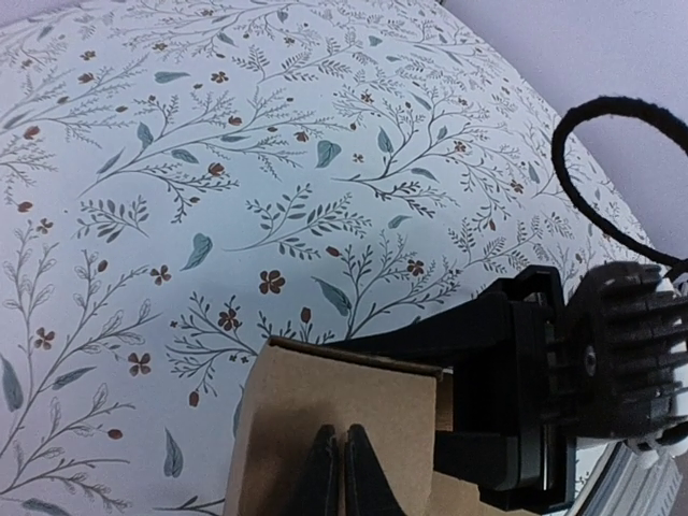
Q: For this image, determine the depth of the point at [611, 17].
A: 39.3cm
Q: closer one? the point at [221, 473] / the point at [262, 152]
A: the point at [221, 473]
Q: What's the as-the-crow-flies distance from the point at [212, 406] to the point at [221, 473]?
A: 3.7cm
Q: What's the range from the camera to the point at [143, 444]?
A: 15.6cm
